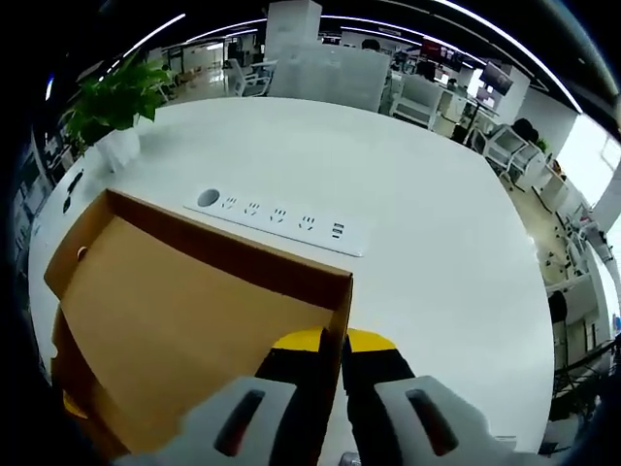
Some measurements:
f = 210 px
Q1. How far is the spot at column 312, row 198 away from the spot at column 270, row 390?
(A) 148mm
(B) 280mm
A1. B

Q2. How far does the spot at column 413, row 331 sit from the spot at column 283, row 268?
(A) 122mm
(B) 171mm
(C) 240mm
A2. B

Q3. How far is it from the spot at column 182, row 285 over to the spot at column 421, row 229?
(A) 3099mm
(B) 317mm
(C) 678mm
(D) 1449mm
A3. B

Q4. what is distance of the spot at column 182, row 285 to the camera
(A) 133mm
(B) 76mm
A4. A

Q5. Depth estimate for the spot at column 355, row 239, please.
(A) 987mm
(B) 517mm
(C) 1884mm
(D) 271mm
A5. D

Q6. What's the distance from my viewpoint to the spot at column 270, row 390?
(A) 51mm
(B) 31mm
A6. A

